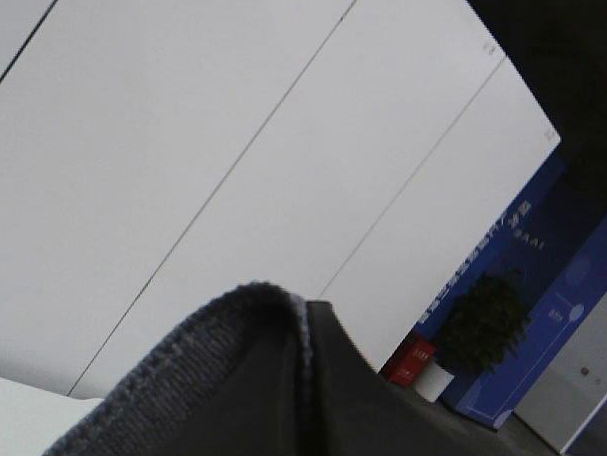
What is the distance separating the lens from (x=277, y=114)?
0.98 metres

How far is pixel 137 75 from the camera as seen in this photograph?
0.84 metres

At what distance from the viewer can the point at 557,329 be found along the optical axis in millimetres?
5776

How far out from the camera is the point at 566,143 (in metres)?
4.97

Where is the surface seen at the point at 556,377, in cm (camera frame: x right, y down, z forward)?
(317.2, 187.0, 636.8)

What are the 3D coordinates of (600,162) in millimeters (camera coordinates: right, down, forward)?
(2903, -644, 4883)

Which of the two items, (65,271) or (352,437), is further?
(65,271)

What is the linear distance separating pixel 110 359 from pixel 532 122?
116.0 cm

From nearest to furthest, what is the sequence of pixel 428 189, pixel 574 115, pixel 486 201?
1. pixel 428 189
2. pixel 486 201
3. pixel 574 115

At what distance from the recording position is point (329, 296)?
4.051 ft

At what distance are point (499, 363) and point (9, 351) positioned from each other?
5507mm

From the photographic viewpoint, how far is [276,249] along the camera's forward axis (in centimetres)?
110.8

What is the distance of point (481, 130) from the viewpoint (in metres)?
1.22

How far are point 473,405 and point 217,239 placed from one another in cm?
561.5

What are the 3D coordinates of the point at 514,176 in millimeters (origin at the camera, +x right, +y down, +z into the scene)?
(566, -139, 1334)

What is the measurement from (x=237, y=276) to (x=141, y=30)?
0.53 meters

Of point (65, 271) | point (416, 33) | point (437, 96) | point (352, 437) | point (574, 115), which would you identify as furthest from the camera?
point (574, 115)

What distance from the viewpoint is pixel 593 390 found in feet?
20.13

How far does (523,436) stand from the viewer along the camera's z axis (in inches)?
251.63

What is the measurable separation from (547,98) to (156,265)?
14.853 feet

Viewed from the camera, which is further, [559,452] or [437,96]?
[559,452]

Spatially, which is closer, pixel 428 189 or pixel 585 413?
pixel 428 189

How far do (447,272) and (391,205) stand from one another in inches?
12.30
